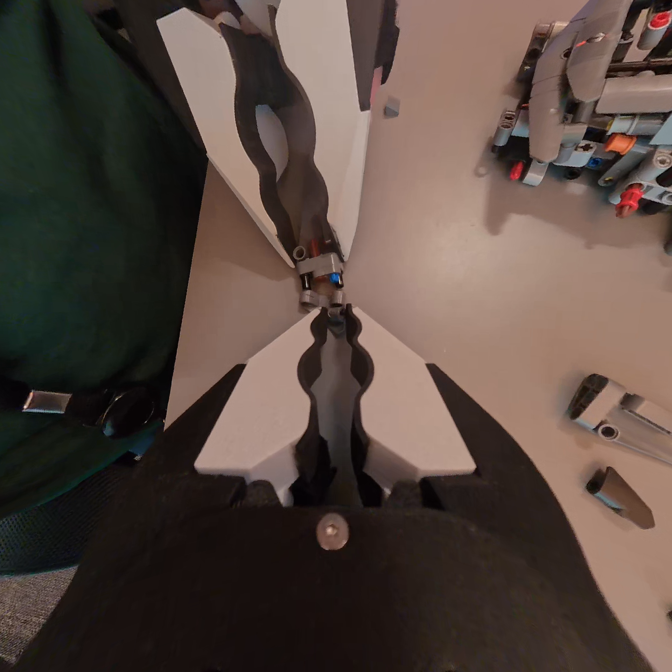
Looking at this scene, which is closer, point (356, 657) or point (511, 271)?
point (356, 657)

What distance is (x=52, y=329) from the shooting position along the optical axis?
12.4 cm

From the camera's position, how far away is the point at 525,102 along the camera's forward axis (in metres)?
0.160

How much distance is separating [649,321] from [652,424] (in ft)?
0.159

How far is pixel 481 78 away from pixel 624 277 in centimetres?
14.1

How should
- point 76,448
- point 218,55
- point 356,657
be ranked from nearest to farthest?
point 356,657 < point 218,55 < point 76,448

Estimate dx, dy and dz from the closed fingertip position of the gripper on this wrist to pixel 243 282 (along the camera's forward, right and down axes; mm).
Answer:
(15, -56, -17)

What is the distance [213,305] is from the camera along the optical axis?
0.550 feet

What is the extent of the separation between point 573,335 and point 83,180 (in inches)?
9.60

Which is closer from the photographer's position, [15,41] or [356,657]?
[356,657]

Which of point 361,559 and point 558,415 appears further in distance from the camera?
point 558,415

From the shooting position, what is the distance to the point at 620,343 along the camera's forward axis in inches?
5.30

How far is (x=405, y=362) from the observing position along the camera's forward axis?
95mm

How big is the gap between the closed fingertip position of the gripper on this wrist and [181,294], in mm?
99

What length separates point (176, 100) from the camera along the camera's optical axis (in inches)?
4.49

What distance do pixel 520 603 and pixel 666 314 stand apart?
16.7 centimetres

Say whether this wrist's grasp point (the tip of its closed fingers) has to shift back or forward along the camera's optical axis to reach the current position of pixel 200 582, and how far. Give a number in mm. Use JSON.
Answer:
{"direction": "back", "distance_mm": 109}

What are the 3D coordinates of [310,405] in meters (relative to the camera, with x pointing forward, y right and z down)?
(0.079, -0.007, 0.019)

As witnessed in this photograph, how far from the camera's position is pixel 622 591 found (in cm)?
11.8

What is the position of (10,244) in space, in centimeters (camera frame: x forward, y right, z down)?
(11.0, -12.7, -3.6)

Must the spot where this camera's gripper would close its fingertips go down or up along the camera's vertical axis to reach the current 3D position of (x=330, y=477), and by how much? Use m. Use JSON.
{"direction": "down", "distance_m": 0.086}

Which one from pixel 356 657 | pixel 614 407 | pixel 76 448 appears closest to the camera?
pixel 356 657

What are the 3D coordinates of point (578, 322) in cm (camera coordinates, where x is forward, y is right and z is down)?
(13.9, 11.9, -0.7)

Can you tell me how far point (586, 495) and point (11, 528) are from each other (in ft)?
1.218

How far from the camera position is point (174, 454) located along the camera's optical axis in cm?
6.6

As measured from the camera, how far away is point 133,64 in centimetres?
15.7

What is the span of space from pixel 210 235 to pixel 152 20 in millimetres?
91
